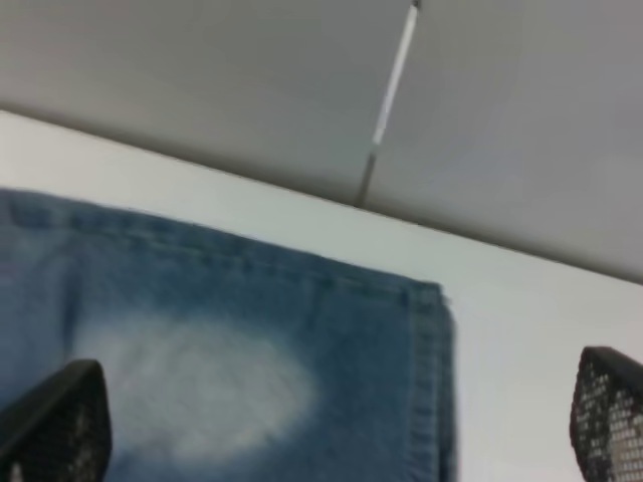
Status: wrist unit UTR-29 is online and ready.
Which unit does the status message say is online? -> The status message says unit UTR-29 is online.
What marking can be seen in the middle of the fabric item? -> It has a pale, faded patch that blends into the darker cloth around it.
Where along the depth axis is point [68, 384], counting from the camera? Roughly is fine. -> Point [68, 384] sits about 10 cm away.
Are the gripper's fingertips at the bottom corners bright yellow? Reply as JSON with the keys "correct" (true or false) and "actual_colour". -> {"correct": false, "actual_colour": "black"}
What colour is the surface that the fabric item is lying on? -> White
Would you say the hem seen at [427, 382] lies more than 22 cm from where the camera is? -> Yes.
